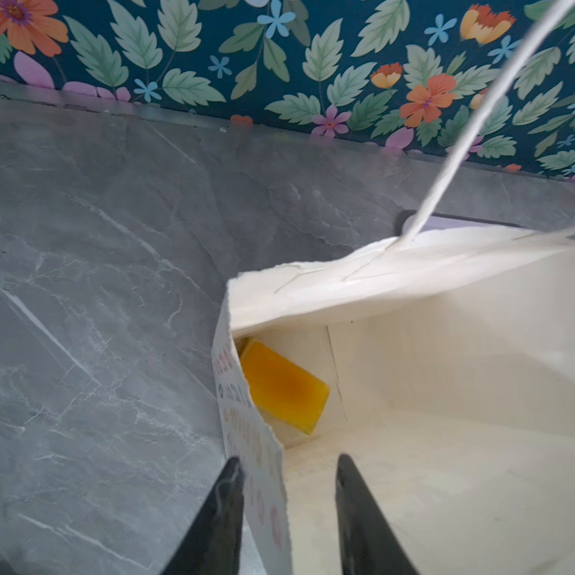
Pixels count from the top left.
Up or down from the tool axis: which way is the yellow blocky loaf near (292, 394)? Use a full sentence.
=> In the end effector's frame, pointing straight at the yellow blocky loaf near (292, 394) requires the gripper to move down.
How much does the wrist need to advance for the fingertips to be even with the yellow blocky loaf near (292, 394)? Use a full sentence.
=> In the pointing direction, the distance still to close between the jaws and the yellow blocky loaf near (292, 394) is 16 centimetres.
